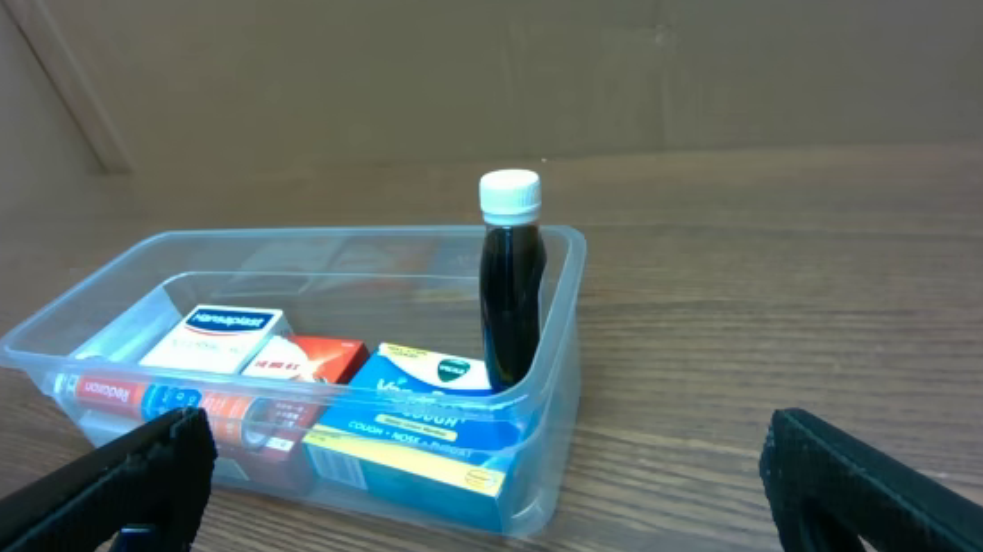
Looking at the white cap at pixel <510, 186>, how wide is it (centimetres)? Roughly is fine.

3 cm.

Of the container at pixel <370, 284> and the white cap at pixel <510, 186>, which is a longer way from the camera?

The container.

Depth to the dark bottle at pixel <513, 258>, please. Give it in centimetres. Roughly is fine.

28 cm.

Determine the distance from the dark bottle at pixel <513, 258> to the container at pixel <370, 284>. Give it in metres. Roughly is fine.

0.13 m.

